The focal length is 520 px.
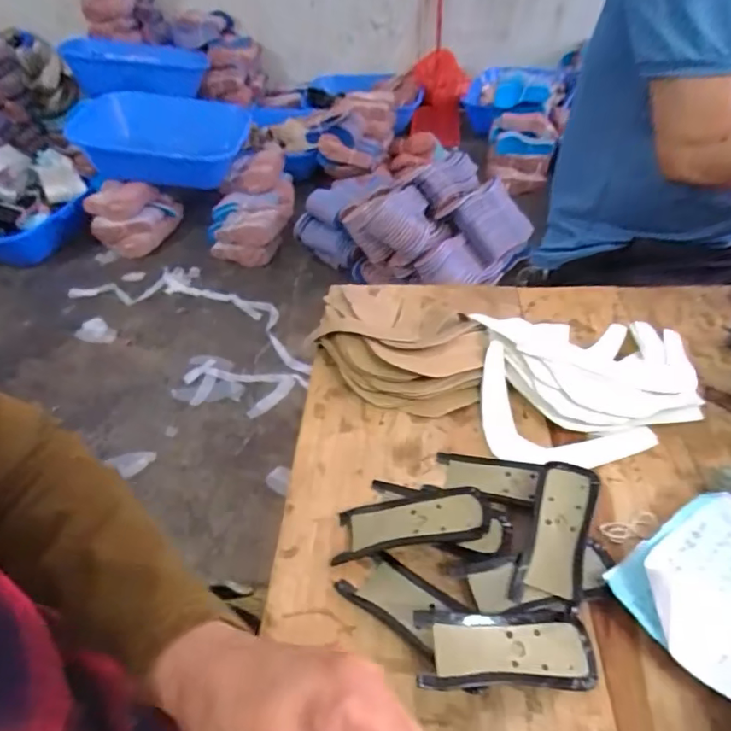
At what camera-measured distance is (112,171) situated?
6.444ft

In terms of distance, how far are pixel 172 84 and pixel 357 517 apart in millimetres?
2377

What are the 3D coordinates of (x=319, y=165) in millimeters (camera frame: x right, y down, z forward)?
(-189, -829, 2165)

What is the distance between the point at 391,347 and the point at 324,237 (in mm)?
1415

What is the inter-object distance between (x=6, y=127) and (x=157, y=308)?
1.288 m

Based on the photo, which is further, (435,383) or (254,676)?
(435,383)

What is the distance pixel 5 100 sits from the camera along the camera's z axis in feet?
7.371

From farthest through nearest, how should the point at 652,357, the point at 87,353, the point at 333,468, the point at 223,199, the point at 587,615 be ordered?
the point at 223,199
the point at 87,353
the point at 652,357
the point at 333,468
the point at 587,615

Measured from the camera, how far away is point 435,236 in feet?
5.551

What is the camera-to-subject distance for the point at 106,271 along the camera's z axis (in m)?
1.973

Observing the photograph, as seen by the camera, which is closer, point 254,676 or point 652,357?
point 254,676

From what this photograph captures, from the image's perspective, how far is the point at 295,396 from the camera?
1477 mm

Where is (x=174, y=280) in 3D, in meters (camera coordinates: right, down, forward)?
(-0.676, -0.301, 1.852)

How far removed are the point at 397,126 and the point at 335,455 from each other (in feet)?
8.559

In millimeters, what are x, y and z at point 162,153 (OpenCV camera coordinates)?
(-747, -781, 1924)

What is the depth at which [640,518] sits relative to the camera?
41.9cm

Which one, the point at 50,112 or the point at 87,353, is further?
the point at 50,112

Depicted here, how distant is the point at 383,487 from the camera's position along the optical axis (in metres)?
0.450

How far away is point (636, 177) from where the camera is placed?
80.4 centimetres

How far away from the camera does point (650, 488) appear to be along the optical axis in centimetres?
44.3

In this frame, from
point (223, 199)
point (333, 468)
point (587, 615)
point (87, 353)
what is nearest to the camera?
point (587, 615)

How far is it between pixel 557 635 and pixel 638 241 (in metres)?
0.706

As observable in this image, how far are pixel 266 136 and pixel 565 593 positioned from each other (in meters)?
2.480
